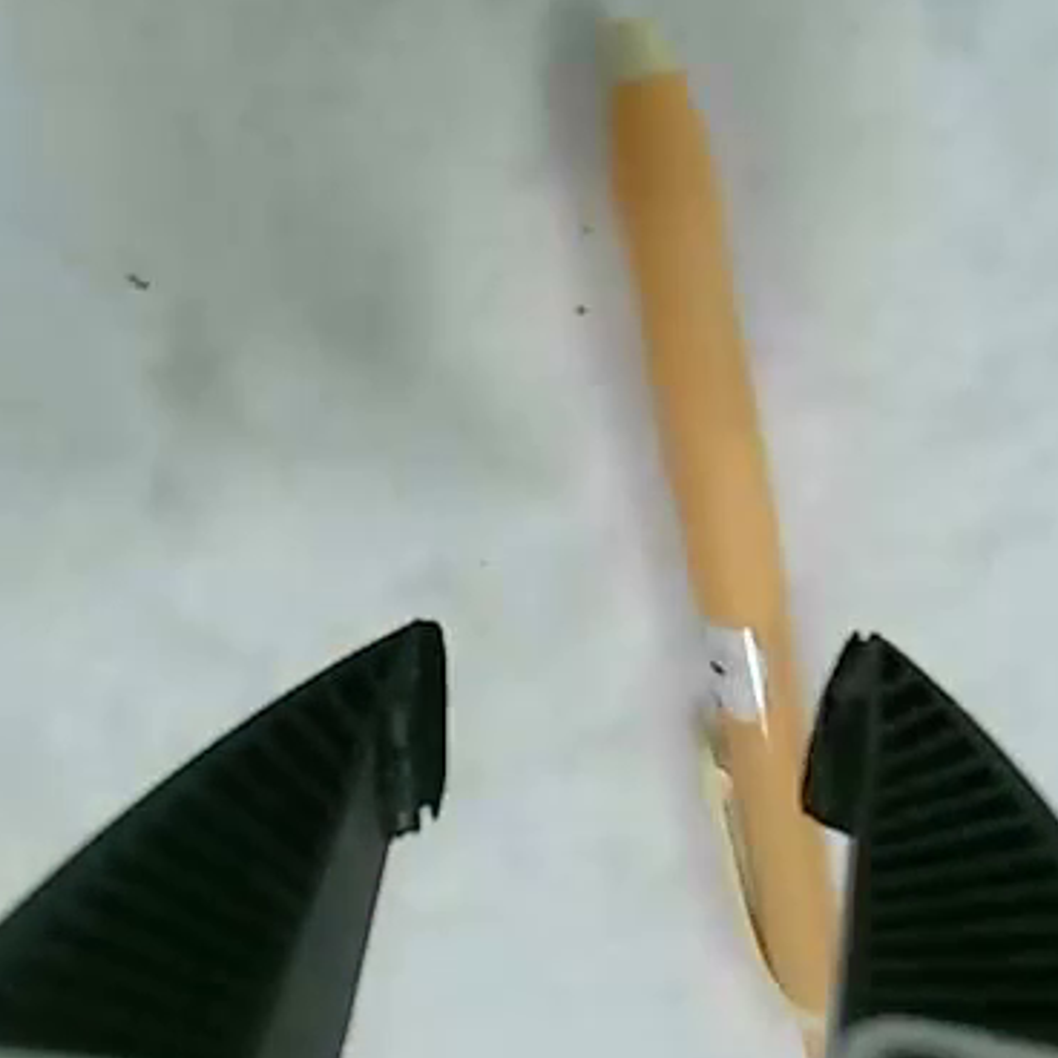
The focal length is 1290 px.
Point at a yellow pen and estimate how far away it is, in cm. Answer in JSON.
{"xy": [691, 383], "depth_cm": 16.0}
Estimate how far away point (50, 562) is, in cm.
16.1
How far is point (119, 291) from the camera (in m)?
0.152
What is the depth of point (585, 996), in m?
0.195
